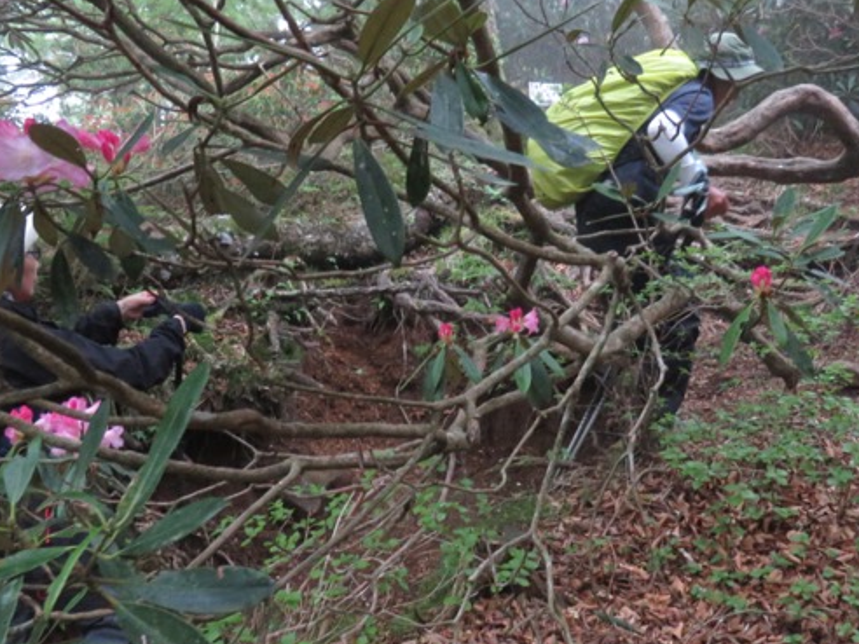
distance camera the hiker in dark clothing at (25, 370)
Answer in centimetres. Around 224.1cm.
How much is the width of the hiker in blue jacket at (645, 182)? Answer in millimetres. Looks like 472mm.
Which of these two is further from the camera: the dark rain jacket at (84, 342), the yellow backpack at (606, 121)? I think the yellow backpack.
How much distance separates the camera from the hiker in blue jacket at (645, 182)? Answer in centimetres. The hiker in blue jacket at (645, 182) sits about 318.9cm away.
